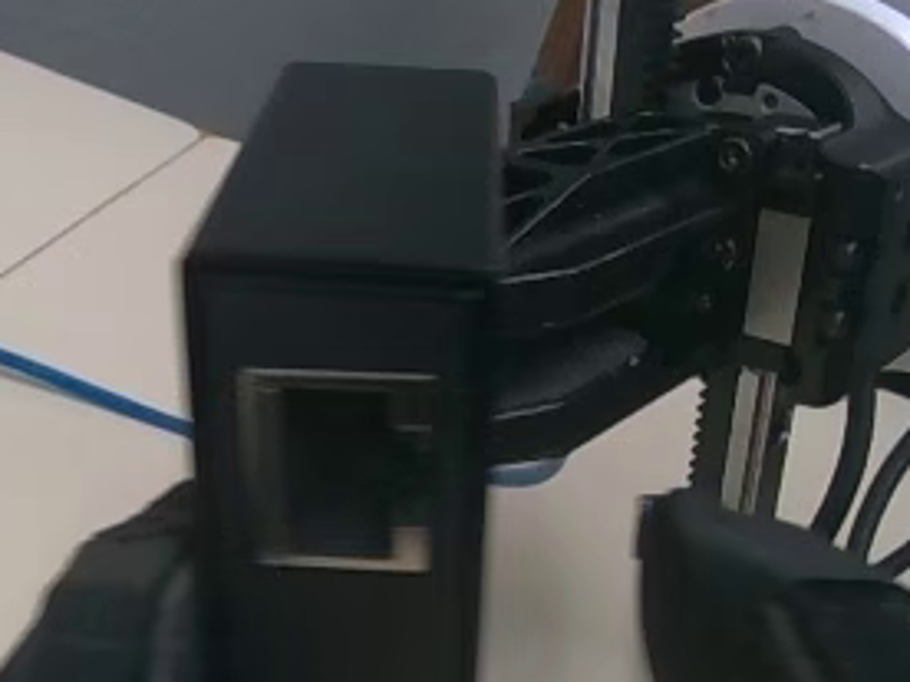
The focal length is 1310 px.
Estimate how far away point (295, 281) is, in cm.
8.2
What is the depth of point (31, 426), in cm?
40.4
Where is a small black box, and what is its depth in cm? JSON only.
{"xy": [344, 261], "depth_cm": 8.2}
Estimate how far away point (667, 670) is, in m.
0.098
